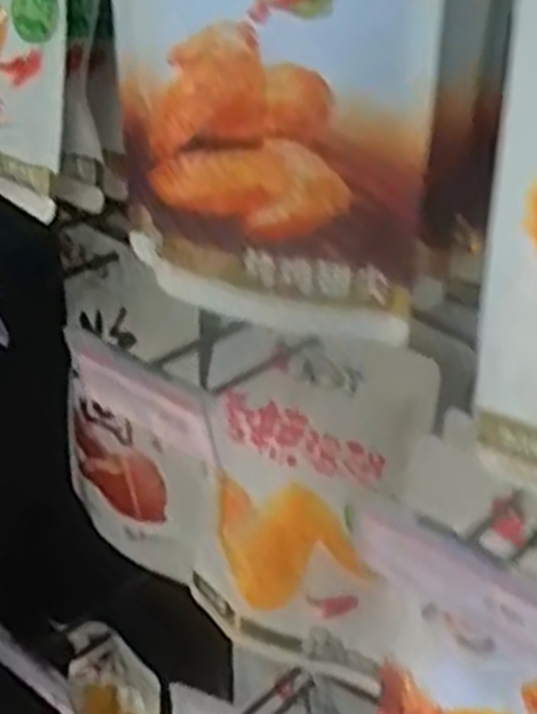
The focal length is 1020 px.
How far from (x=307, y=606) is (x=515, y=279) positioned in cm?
41.2

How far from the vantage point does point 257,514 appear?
2.269 feet

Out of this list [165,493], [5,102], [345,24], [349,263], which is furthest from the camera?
[165,493]

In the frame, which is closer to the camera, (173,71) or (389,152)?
(389,152)

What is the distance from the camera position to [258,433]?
0.670 metres

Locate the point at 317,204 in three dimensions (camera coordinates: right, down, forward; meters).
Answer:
(0.021, -0.064, 0.424)

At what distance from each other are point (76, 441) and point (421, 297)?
0.443 m

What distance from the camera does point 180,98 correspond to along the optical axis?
44.6 cm

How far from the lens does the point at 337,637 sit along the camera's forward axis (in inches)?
26.91

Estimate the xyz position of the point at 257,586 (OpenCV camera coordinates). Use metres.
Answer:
(-0.007, 0.161, 0.719)

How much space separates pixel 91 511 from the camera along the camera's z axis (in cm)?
85.7

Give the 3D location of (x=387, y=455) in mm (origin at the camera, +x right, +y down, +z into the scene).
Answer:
(72, 60, 617)

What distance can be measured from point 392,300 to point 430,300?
0.138ft

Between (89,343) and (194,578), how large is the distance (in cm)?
29.3

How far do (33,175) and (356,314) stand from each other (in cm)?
21.3

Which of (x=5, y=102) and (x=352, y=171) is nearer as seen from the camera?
(x=352, y=171)

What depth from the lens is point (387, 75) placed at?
15.58 inches

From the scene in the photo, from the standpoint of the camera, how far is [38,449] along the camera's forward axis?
0.845m

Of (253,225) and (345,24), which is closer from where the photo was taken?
(345,24)

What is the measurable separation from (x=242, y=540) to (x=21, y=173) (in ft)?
0.971

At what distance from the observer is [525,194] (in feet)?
1.041

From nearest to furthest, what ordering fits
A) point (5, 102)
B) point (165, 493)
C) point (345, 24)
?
point (345, 24) < point (5, 102) < point (165, 493)

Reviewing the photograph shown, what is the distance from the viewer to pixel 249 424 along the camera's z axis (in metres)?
0.676
